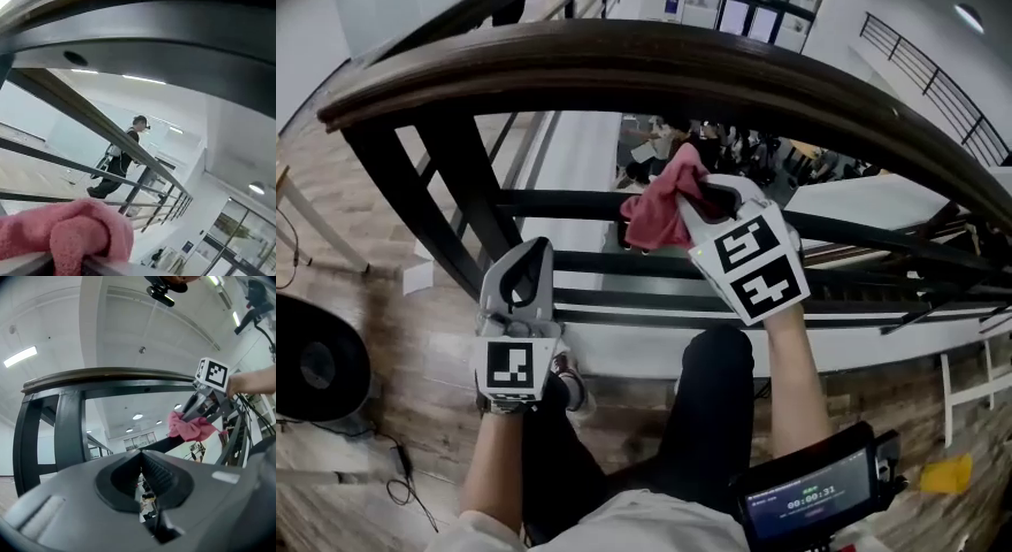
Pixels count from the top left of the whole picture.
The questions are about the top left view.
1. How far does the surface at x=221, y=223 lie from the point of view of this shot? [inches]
236.0
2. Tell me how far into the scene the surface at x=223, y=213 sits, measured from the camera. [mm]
6090
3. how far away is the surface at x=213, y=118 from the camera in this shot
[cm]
277.4
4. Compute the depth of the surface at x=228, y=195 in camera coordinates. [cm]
614.0
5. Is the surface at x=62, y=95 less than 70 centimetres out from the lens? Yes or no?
yes
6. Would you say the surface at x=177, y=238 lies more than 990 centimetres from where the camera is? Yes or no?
no
